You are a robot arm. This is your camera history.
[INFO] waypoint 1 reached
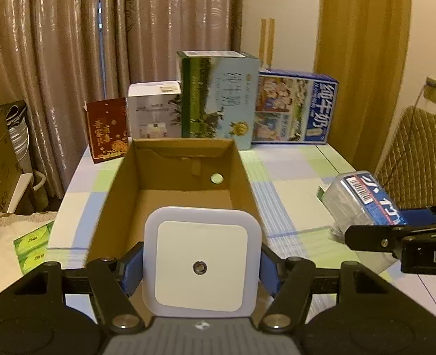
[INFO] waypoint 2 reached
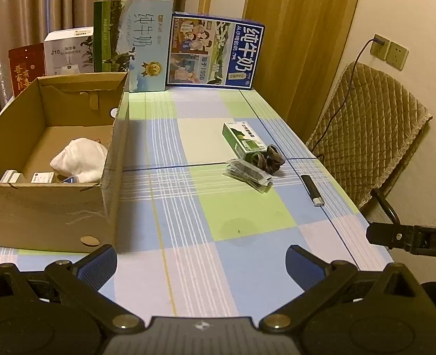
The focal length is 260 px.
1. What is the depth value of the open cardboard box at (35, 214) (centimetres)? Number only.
24.3
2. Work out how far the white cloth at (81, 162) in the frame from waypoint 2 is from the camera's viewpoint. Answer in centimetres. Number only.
38.5
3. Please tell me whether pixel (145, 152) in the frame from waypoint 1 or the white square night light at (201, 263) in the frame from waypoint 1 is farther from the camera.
pixel (145, 152) in the frame from waypoint 1
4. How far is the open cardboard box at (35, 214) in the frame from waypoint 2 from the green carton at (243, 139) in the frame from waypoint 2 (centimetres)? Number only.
41.1
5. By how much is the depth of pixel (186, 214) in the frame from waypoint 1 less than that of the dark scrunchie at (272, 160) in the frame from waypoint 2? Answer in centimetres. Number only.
35.6
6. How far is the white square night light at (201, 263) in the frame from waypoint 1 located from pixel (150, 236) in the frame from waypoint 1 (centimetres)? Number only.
3.1
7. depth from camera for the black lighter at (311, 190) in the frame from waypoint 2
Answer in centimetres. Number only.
48.6
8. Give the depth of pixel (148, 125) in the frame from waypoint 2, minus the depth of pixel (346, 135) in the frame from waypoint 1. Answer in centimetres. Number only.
-40.3
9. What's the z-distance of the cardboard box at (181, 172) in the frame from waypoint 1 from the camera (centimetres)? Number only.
55.6
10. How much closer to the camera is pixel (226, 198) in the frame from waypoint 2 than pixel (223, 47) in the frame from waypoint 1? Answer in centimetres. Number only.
100.0
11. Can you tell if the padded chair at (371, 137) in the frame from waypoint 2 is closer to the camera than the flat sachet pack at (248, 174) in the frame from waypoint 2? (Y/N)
N.
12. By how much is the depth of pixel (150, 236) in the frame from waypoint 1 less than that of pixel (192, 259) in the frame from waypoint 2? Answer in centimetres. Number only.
21.1
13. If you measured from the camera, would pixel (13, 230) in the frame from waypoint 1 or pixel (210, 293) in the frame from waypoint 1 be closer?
pixel (210, 293) in the frame from waypoint 1
